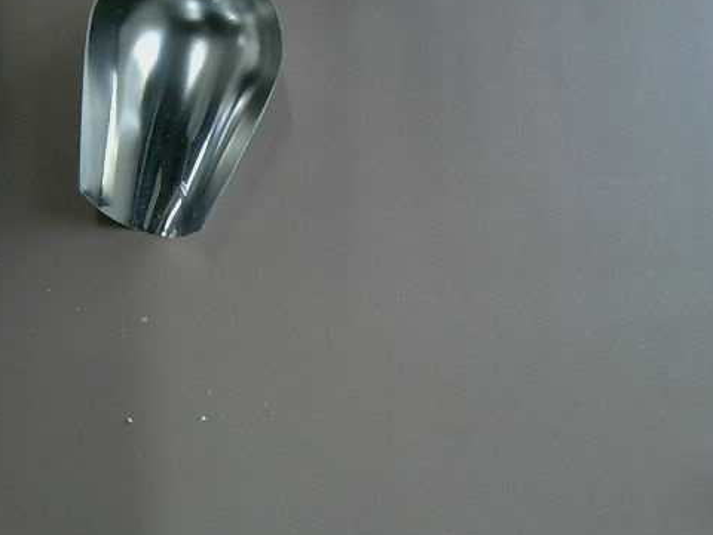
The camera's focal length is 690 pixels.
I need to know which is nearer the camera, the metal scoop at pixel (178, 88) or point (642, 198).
It's the metal scoop at pixel (178, 88).
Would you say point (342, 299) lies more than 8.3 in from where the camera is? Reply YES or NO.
YES
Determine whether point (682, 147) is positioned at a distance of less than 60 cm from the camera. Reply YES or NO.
YES
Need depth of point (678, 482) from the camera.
Maybe 41.0 cm.
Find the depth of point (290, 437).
38.5 cm or so.
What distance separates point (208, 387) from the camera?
It's 37.9 cm away.
